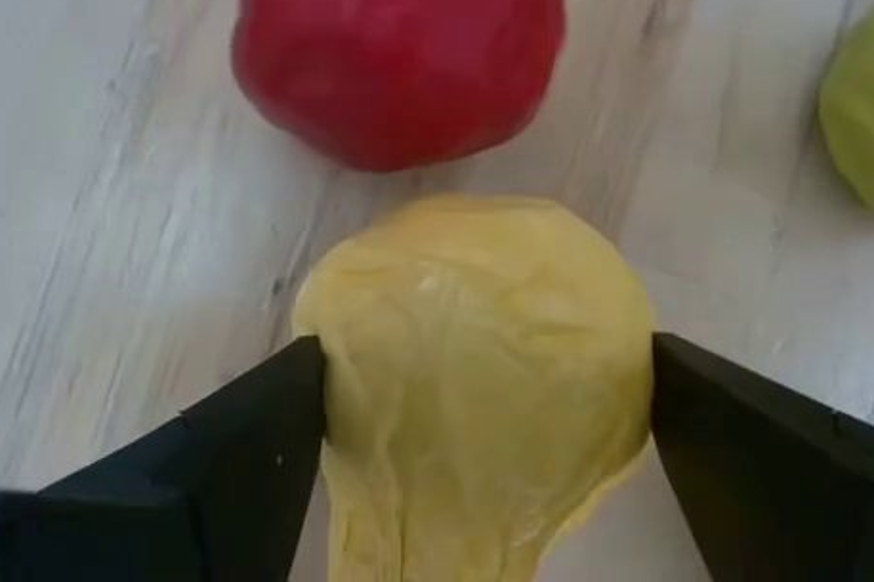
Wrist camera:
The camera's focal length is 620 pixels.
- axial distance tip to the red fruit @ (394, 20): 0.7 cm.
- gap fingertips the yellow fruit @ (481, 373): 1.6 cm.
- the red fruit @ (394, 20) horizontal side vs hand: Left.
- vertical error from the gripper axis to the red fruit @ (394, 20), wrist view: 5.5 cm up.
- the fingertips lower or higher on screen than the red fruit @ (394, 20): Lower.
